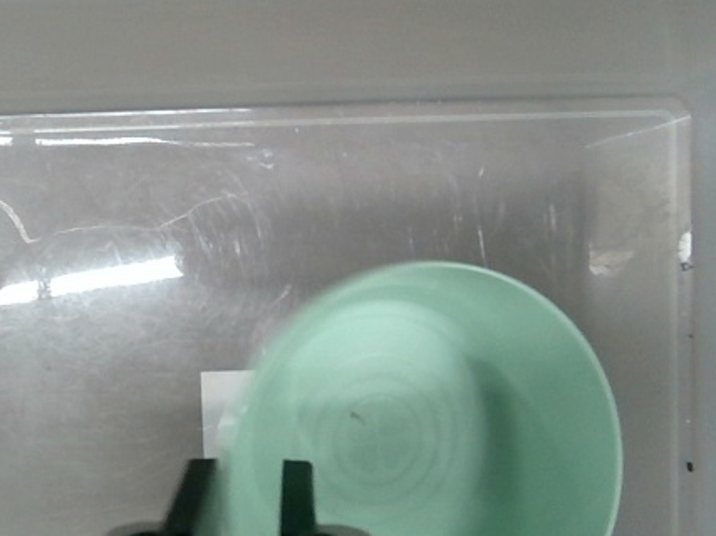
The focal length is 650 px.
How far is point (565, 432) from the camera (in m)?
0.194
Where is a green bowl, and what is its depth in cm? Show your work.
Pixel: (443, 397)
Edges: (226, 451), (619, 433)
Size in pixels = √((619 − 226)² + (451 − 433)²) = 393 px
Actual size ≈ 11.7 cm
Depth = focal length × actual size ÷ size in pixels = 650 × 11.7 ÷ 393 = 19.4 cm
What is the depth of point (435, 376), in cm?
21.2
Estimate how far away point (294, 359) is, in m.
0.213
